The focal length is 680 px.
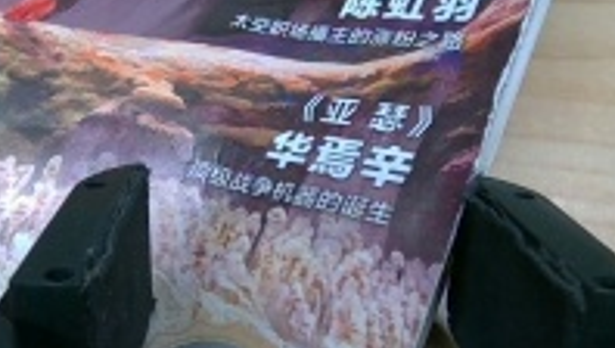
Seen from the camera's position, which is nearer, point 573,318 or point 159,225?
point 573,318

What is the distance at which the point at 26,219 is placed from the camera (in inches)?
3.90

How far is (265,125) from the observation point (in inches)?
4.10

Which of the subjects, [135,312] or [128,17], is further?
[128,17]

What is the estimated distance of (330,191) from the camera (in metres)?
0.096

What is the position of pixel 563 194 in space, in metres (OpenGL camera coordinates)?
(0.046, -0.004, -0.127)

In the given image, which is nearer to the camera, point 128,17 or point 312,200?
point 312,200

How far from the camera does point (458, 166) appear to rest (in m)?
0.095

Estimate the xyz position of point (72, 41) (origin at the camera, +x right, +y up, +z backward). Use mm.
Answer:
(-45, 25, -126)

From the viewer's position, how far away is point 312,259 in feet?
0.299

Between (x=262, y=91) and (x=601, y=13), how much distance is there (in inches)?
3.33

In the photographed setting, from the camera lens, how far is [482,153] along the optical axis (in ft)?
0.321

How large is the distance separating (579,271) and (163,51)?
80 millimetres

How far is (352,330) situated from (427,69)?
0.043 m

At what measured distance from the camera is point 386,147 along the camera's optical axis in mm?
99

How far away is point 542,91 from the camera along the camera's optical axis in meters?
0.140

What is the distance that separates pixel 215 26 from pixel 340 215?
0.160 feet

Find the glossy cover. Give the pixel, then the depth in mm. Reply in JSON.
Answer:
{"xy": [57, 63], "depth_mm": 122}
